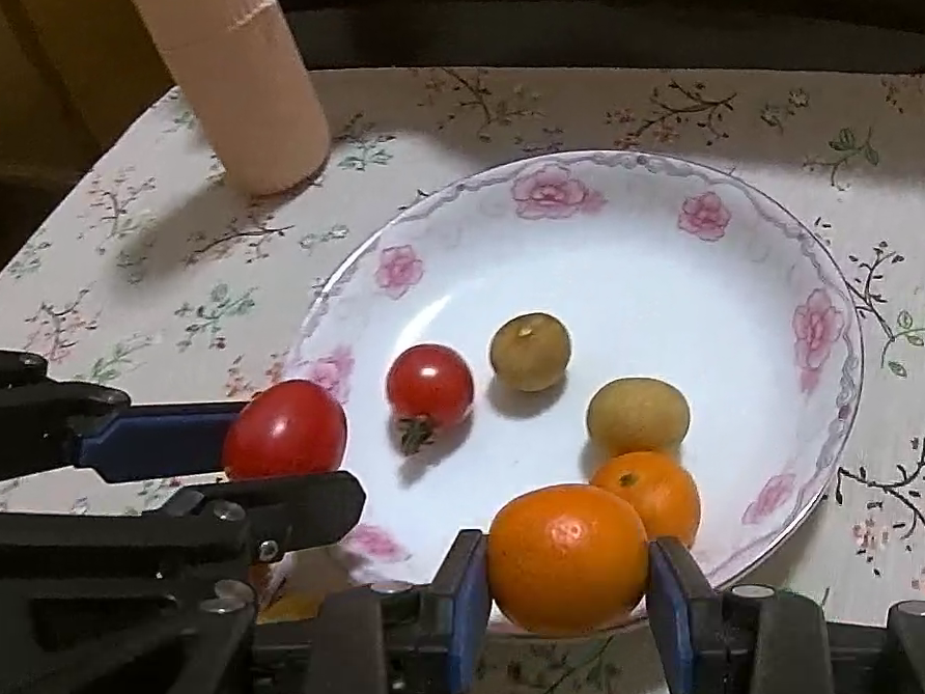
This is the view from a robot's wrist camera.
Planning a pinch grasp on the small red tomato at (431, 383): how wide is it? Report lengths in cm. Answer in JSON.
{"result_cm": 3}

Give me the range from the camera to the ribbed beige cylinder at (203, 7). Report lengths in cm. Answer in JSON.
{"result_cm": 27}

